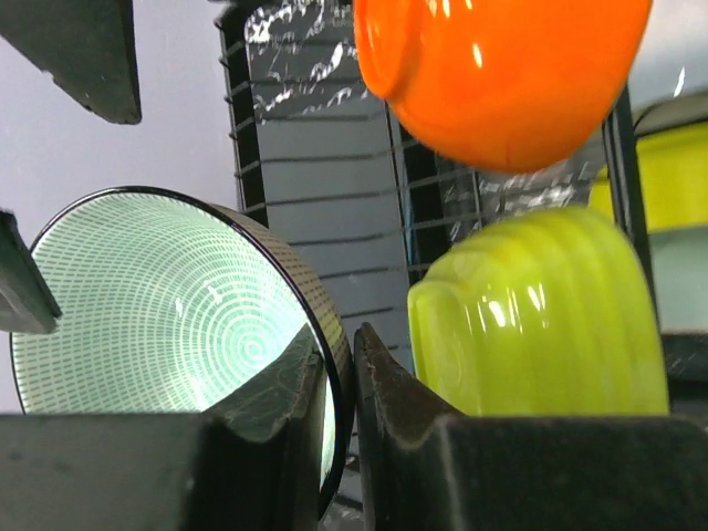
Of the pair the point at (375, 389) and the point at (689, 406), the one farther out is the point at (689, 406).
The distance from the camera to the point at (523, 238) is 15 centimetres.
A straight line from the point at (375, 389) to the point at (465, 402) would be 8 centimetres long.
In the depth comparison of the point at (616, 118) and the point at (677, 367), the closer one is the point at (616, 118).
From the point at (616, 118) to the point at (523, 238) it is 4 centimetres.
